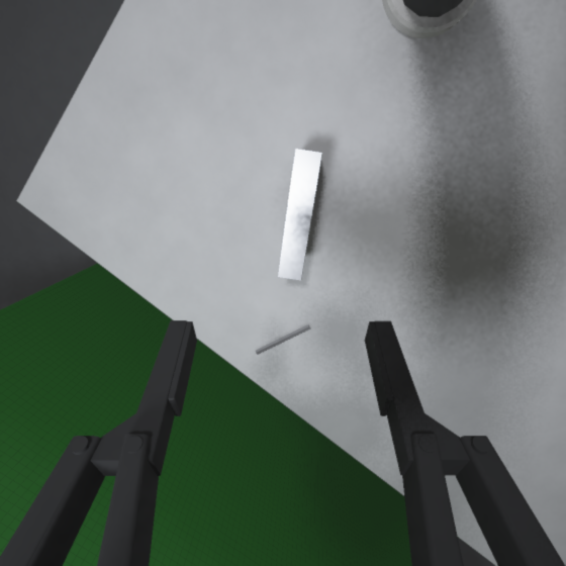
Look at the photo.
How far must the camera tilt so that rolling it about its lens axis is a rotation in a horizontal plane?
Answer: 20°
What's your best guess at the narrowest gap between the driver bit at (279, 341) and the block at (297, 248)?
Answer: 91 millimetres
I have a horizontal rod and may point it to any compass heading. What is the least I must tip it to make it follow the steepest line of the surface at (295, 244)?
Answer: 0°
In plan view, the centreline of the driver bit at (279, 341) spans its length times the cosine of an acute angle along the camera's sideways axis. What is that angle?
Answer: 31°
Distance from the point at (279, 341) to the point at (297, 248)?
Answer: 173 millimetres
